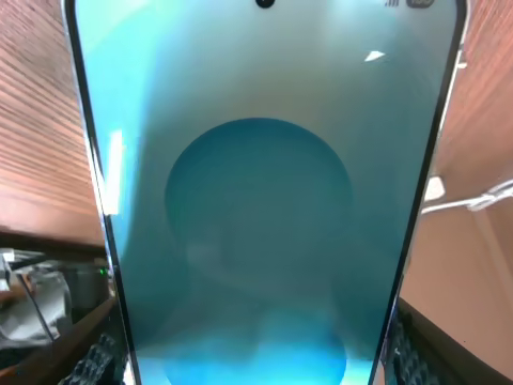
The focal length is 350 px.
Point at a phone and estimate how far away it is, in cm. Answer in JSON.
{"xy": [264, 102], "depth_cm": 6.5}
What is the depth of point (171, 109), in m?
0.066
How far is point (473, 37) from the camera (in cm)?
21.3
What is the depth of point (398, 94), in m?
0.065
